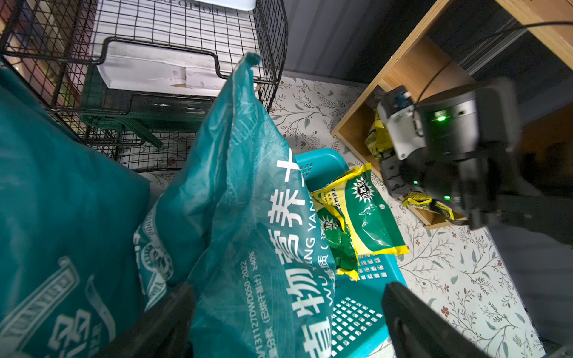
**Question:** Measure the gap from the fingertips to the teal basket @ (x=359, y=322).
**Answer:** Approximately 258 mm.

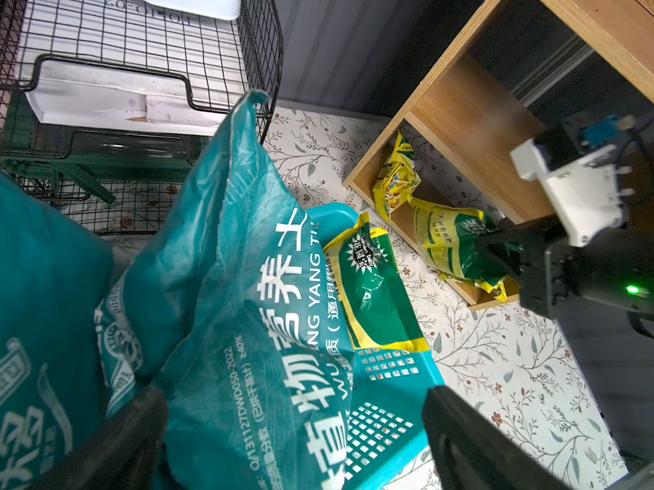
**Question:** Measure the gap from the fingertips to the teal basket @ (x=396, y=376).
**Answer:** Approximately 295 mm.

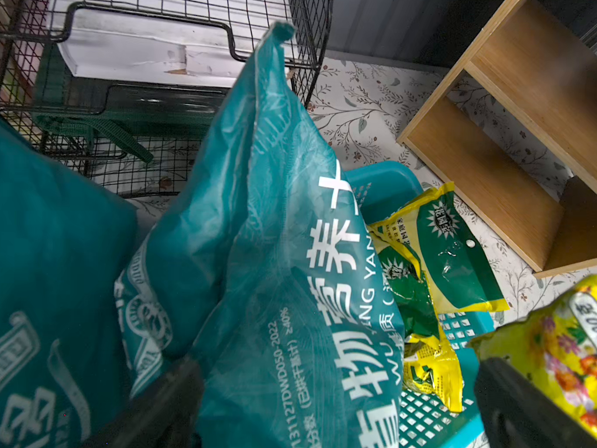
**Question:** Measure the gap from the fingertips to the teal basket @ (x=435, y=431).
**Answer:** Approximately 241 mm.

